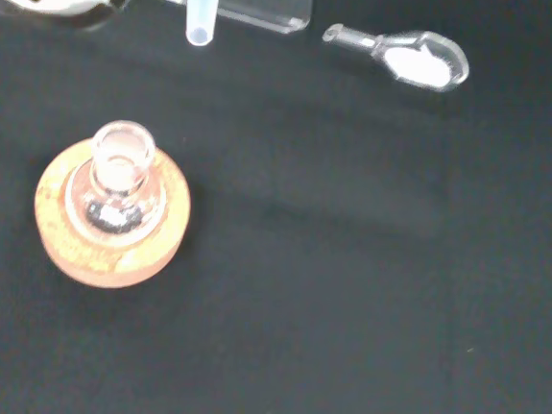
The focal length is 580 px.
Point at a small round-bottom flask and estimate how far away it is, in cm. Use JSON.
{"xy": [113, 195], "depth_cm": 27.9}
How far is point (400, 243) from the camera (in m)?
0.372
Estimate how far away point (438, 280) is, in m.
0.369
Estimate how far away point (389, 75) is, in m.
0.427
